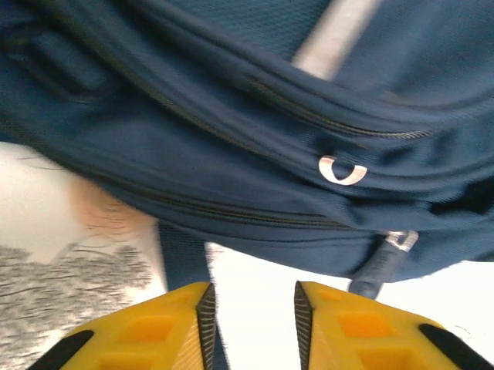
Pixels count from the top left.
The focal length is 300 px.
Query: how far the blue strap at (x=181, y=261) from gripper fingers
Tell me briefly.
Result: About 6.9 centimetres straight-line.
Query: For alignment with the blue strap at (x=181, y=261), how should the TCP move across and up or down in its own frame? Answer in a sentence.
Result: You'd move 3.7 centimetres to the left and 2.9 centimetres down.
